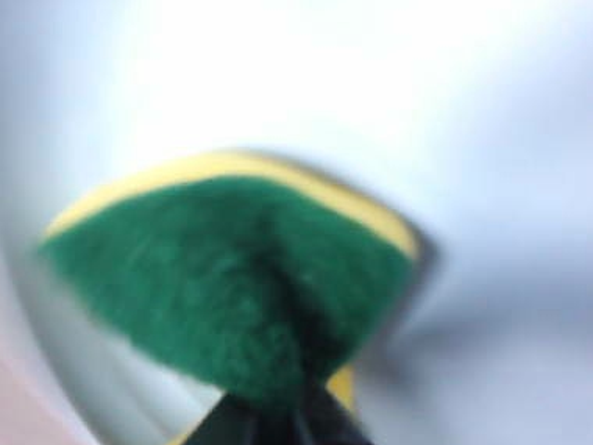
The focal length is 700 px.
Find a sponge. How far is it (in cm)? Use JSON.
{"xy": [242, 267], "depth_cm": 15.9}
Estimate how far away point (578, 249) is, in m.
0.168
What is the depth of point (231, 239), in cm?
16.4
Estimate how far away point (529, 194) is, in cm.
16.8
